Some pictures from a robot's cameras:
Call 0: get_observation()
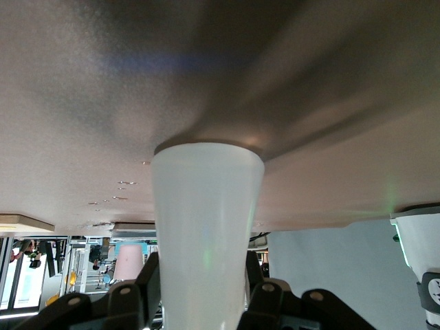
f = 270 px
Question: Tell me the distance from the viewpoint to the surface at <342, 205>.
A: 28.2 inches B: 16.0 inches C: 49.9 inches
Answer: B

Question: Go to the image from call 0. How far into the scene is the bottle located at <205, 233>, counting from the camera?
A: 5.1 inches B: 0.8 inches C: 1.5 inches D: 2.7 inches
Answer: A

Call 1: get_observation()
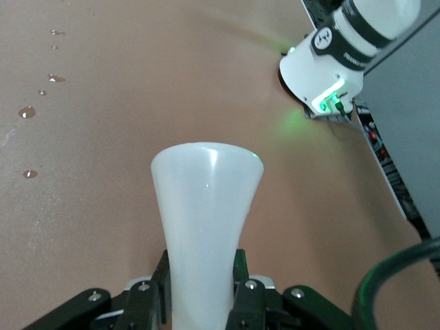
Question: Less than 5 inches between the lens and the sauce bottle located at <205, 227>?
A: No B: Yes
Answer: A

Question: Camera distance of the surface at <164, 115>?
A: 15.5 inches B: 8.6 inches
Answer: A

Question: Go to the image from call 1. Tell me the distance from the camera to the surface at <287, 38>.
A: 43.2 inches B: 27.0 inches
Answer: B

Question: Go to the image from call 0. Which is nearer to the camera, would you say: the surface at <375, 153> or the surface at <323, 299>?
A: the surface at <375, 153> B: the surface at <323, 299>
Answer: B

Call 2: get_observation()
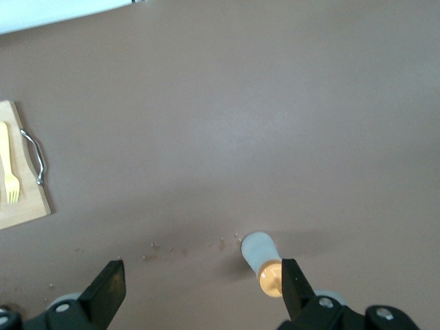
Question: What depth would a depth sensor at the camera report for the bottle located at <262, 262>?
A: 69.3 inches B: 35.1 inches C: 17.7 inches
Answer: C

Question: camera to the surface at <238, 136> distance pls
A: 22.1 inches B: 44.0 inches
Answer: A

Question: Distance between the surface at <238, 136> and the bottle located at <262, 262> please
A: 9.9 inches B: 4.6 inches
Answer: A

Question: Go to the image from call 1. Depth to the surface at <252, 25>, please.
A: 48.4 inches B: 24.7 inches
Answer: B

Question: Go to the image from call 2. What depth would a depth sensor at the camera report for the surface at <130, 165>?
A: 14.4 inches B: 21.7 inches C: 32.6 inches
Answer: B

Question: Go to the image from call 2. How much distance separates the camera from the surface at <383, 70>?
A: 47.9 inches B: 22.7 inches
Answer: B

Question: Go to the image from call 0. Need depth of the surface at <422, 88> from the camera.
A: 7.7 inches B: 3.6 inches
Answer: B

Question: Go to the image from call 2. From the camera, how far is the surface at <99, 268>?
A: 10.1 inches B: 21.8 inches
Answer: B

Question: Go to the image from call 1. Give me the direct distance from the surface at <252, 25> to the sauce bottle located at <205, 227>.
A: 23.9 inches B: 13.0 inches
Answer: A

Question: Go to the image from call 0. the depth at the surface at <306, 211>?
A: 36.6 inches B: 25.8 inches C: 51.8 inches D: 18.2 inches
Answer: D

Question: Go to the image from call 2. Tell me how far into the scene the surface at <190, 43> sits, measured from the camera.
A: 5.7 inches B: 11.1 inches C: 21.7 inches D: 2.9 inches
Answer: C

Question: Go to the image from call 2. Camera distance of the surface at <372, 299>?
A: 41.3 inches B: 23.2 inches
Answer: B

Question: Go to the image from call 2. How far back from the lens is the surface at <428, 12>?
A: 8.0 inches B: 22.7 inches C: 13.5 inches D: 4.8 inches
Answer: B

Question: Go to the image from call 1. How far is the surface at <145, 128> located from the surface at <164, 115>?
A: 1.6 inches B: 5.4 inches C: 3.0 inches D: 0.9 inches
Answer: A

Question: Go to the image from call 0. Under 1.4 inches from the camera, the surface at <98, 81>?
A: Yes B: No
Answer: B

